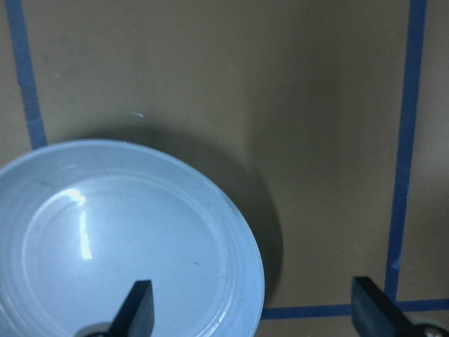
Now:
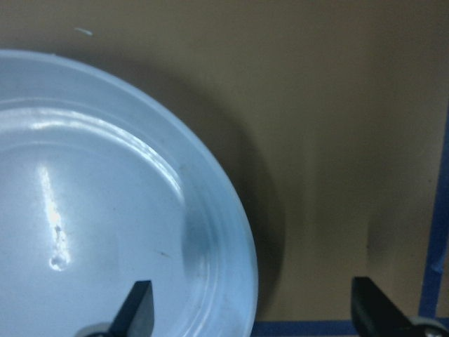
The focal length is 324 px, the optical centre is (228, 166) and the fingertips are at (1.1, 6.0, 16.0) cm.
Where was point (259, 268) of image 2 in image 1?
[265, 272]
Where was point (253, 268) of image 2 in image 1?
[261, 272]
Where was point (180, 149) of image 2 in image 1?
[206, 193]
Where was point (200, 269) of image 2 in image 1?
[223, 273]
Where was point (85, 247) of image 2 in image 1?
[140, 259]
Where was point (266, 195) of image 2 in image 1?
[270, 221]
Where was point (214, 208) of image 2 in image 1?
[232, 232]
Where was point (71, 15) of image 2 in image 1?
[127, 104]
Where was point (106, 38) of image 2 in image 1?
[152, 118]
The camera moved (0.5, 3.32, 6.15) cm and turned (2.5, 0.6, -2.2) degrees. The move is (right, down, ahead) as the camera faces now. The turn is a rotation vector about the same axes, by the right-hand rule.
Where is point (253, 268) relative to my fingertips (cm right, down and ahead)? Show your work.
In image 1: (261, 272)
Lens distortion: small
Without the rotation = (261, 272) rotated by (-2.5, -0.6, 2.2) degrees = (254, 289)
Disparity in y = 289 - 268 = 21 px
Pixels from centre = 289 - 166 = 123 px
Depth = (focal length · move down - pixels from centre · move ahead) / disparity = (324 · 3.32 - 123 · 6.15) / 21 = (1075.68 - 756.45) / 21 = 319.23 / 21 = 15.2 cm
Right of the camera = (x - centre x) · depth / focal length = (253 - 228) · 15.2 / 324 = 1.2 cm
Down from the camera = (y - centre y) · depth / focal length = (268 - 166) · 15.2 / 324 = 4.8 cm
Offset = (right, down, depth) - fingertips = (1.2, 4.8, 15.2) - (1.1, 6.0, 16.0) = (0.1, -1.2, -0.8) cm
Between the fingers? maybe
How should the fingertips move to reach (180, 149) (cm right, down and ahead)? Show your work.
In image 1: (206, 193)
Lens distortion: small
Without the rotation = (206, 193) rotated by (-2.5, -0.6, 2.2) degrees = (201, 206)
Disparity in y = 206 - 149 = 57 px
Pixels from centre = 206 - 166 = 40 px
Depth = (focal length · move down - pixels from centre · move ahead) / disparity = (324 · 3.32 - 40 · 6.15) / 57 = (1075.68 - 246) / 57 = 829.68 / 57 = 14.6 cm
Right of the camera = (x - centre x) · depth / focal length = (180 - 228) · 14.6 / 324 = -2.2 cm
Down from the camera = (y - centre y) · depth / focal length = (149 - 166) · 14.6 / 324 = -0.8 cm
Offset = (right, down, depth) - fingertips = (-2.2, -0.8, 14.6) - (1.1, 6.0, 16.0) = (-3.3, -6.8, -1.4) cm
Between the fingers? no
